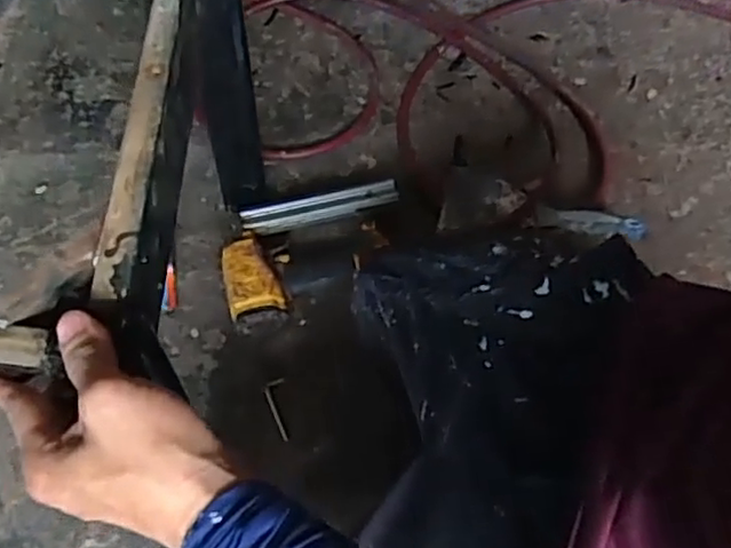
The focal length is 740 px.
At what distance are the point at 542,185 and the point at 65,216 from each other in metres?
0.602

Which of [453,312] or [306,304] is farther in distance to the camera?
[306,304]

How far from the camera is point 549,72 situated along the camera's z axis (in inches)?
40.73

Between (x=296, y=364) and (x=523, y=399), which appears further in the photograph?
(x=296, y=364)

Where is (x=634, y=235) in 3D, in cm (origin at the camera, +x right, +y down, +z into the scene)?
(30.5, -4.5, 87.2)

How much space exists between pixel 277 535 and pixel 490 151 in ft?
2.440

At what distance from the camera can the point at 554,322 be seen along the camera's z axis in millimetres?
573

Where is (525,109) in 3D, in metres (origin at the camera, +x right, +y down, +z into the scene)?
(0.214, -0.223, 1.011)

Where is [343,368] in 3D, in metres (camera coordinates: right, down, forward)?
(-0.025, 0.104, 0.816)

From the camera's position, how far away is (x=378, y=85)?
3.376 ft

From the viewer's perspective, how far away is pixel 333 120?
0.994 metres

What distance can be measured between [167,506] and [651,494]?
11.13 inches

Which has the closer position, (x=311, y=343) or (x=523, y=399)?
(x=523, y=399)

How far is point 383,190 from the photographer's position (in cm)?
89.8

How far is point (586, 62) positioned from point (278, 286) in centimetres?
55.7

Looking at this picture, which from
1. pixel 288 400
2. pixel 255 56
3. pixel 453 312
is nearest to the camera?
pixel 453 312

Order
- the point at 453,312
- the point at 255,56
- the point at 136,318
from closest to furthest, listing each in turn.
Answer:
the point at 136,318 → the point at 453,312 → the point at 255,56

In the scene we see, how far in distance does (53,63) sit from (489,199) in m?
0.653

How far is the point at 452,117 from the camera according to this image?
3.305ft

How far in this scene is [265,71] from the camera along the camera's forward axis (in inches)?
40.65

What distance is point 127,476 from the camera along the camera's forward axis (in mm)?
318

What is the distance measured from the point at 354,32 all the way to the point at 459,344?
2.086ft

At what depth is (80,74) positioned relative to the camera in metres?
1.017
